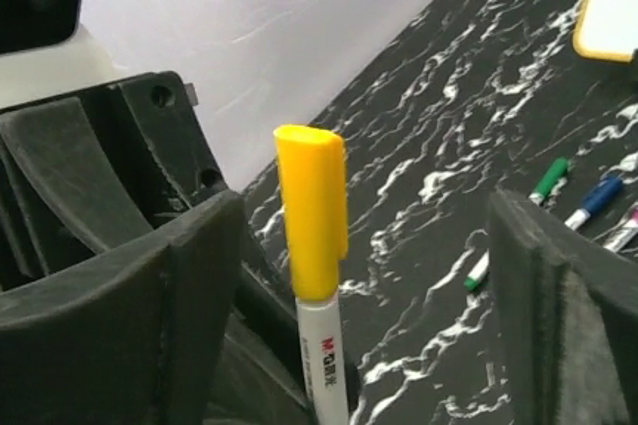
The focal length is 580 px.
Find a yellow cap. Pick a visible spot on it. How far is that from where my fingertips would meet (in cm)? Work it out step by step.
Where the fingertips would meet: pixel (365, 200), depth ≈ 14.9 cm
Yellow cap: pixel (312, 163), depth ≈ 12.1 cm
Forward = object depth - fingertip depth = 12.1 - 14.9 = -2.8 cm
Right of the fingertips ≈ -0.9 cm
Down from the fingertips ≈ -1.1 cm
Straight-line distance = √(forward² + right² + down²) = √((-2.8)² + (-0.9)² + (-1.1)²) = 3.1 cm
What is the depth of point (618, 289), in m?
0.08
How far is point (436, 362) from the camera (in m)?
0.44
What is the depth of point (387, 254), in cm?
54.7
